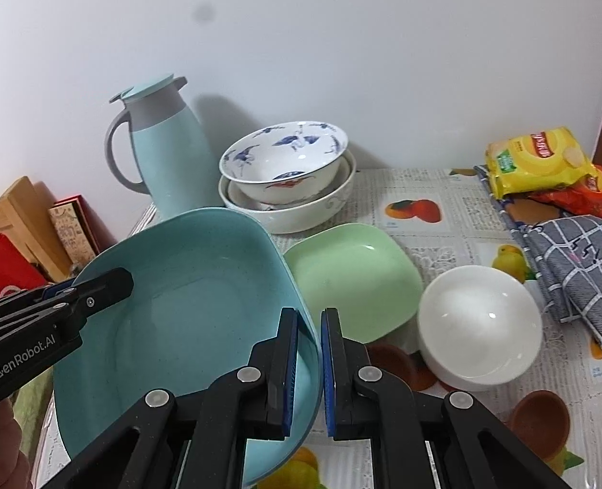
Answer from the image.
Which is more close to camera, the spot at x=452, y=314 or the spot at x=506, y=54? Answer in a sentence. Of the spot at x=452, y=314 and the spot at x=506, y=54, the camera is closer to the spot at x=452, y=314.
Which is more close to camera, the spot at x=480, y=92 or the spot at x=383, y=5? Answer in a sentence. Of the spot at x=480, y=92 and the spot at x=383, y=5, the camera is closer to the spot at x=383, y=5.
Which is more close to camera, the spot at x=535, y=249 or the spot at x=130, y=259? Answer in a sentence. Of the spot at x=535, y=249 and the spot at x=130, y=259, the camera is closer to the spot at x=130, y=259.
